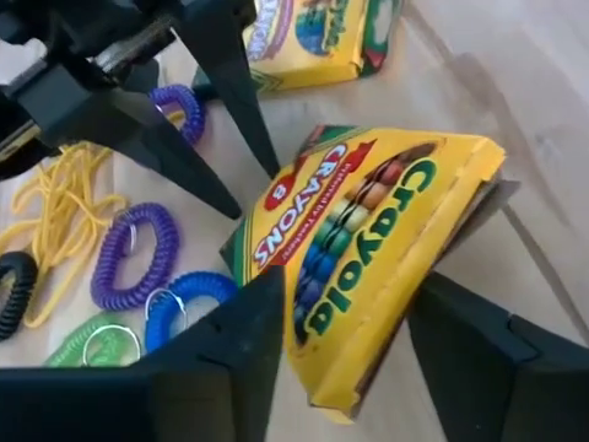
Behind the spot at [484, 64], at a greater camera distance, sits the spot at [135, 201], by 65 millimetres.
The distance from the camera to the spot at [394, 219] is 97 millimetres.
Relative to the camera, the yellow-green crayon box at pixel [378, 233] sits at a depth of 99 millimetres.
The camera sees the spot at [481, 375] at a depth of 66 millimetres.
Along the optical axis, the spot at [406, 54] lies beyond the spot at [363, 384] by 87 millimetres.
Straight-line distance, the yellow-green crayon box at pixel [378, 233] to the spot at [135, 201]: 166 millimetres.
